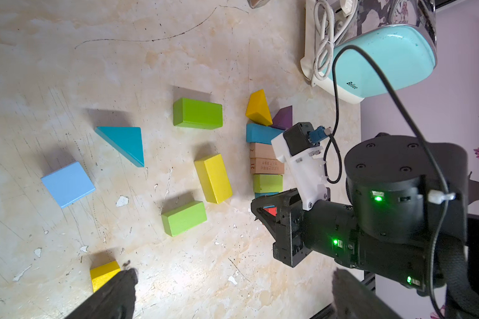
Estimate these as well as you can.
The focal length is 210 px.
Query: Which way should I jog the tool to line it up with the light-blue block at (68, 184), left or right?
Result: left
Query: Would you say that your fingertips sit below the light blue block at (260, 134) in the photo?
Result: yep
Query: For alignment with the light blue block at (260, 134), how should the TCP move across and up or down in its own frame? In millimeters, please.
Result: 53mm right; 32mm down
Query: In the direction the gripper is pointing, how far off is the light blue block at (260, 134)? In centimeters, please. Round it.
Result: 28cm
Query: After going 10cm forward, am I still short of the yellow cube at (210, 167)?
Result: yep
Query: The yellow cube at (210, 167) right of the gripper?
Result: nope
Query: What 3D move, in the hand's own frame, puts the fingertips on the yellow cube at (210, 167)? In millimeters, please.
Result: 26mm left; 41mm down; 186mm forward
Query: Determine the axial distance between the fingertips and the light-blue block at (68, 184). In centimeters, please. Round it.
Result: 10cm
